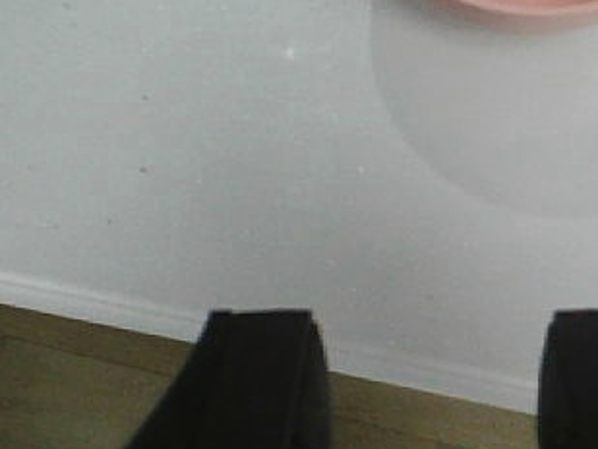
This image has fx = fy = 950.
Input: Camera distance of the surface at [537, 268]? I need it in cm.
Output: roughly 31.6 cm
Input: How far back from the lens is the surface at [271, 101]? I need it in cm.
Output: roughly 34.2 cm
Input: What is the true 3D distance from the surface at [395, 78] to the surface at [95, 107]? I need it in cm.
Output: roughly 10.7 cm
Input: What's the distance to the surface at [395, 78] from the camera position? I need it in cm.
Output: roughly 33.9 cm
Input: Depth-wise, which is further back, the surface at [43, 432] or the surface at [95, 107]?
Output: the surface at [43, 432]
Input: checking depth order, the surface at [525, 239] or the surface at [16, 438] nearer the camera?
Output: the surface at [525, 239]
